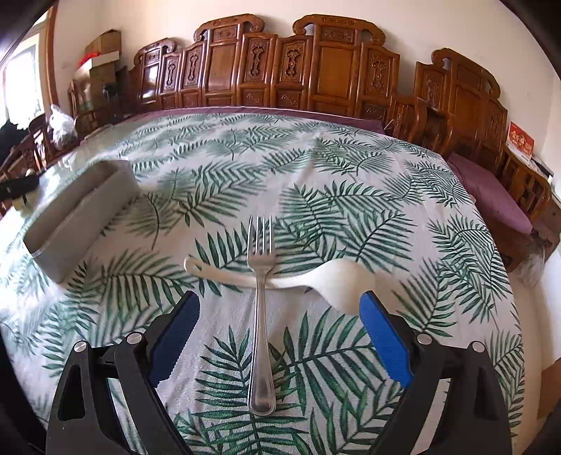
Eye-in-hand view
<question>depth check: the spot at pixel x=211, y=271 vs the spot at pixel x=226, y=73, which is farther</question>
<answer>the spot at pixel x=226, y=73</answer>
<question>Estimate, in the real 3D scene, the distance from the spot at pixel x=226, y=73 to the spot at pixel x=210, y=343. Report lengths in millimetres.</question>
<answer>1459 mm or so.</answer>
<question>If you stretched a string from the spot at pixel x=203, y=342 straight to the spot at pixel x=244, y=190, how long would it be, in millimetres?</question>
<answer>Straight line: 198 mm.</answer>
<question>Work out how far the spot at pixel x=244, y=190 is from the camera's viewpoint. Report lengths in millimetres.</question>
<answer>The depth is 281 mm.</answer>
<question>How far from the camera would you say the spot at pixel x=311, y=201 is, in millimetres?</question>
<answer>I'd estimate 268 mm.</answer>
